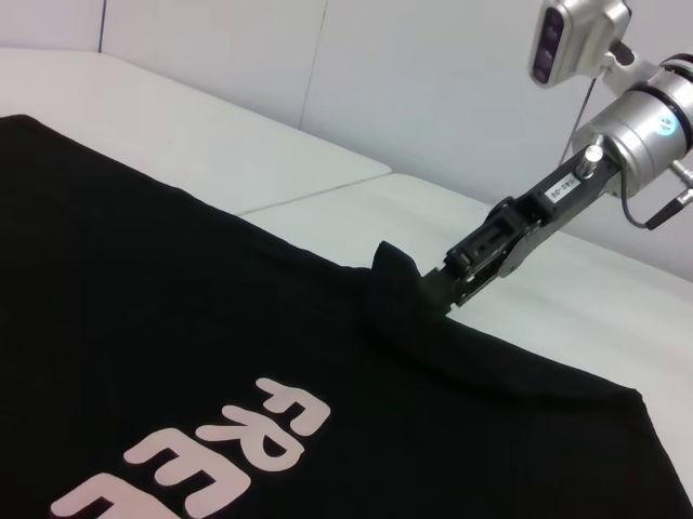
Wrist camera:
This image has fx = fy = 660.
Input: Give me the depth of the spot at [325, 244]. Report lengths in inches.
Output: That's 23.9 in.
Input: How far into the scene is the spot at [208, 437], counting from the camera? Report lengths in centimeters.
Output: Around 32.1 cm.
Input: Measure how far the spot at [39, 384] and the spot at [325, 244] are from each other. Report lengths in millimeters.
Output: The distance is about 320 mm.
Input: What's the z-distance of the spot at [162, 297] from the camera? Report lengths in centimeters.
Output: Estimated at 43.1 cm.
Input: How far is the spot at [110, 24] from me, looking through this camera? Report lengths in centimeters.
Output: Estimated at 108.5 cm.
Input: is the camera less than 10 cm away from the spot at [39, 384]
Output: no
